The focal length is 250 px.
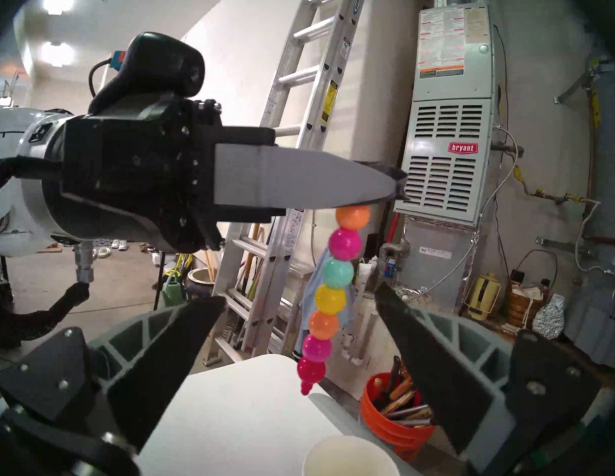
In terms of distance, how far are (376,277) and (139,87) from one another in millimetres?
1350

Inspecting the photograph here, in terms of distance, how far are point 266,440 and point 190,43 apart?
410.2 cm

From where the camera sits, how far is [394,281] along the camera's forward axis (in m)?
1.327

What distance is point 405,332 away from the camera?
86mm

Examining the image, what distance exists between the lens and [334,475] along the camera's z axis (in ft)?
0.585

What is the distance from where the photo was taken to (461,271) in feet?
3.595

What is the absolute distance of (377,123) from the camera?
138.6 cm

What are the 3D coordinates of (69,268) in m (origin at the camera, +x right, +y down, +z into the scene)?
(-2.524, 0.334, 2.143)

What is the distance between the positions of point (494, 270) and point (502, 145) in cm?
87.8

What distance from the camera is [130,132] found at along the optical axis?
82 mm

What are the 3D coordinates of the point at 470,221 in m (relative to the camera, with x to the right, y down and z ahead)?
(0.644, -0.065, 0.925)

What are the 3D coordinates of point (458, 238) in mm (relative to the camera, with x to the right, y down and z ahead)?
(702, 1, 1096)

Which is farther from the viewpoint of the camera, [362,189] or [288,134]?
[288,134]

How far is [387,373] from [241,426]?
0.933 m

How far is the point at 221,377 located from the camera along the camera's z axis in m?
0.347

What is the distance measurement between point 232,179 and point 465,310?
135.7 cm

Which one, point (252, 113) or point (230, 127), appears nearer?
point (230, 127)

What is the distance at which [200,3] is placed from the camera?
230.0 cm

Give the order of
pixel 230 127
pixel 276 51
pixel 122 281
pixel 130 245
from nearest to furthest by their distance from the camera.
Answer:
1. pixel 230 127
2. pixel 276 51
3. pixel 122 281
4. pixel 130 245

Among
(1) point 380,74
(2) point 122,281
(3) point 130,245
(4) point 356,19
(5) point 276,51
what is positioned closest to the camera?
(4) point 356,19

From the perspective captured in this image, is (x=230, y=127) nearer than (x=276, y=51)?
Yes

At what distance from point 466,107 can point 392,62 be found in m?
0.742

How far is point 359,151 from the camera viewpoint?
1325 millimetres
